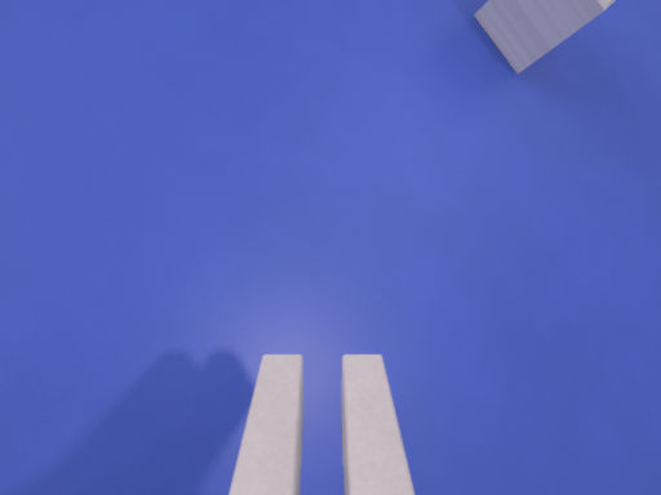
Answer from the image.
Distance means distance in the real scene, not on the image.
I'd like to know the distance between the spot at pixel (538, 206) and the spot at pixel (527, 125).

Somewhere around 3.4 centimeters.

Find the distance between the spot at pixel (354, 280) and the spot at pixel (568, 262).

Roughly 9.3 centimeters.

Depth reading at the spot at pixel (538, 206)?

Roughly 17.9 centimeters from the viewpoint.

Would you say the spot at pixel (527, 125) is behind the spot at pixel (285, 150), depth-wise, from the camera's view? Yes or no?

Yes

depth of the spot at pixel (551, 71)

Its depth is about 20.0 centimeters.

